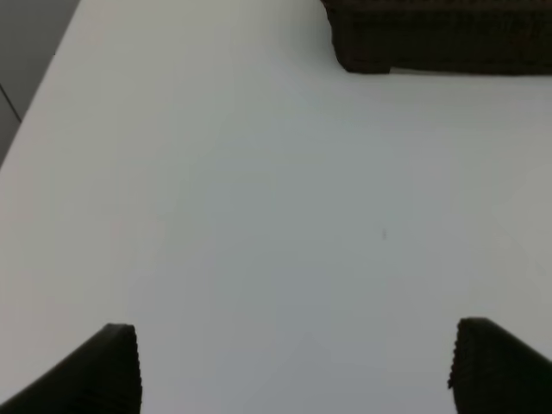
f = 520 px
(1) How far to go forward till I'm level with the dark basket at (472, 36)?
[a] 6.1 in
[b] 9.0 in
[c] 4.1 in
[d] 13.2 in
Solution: d
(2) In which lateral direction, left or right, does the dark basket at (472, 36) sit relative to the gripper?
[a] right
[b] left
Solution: a
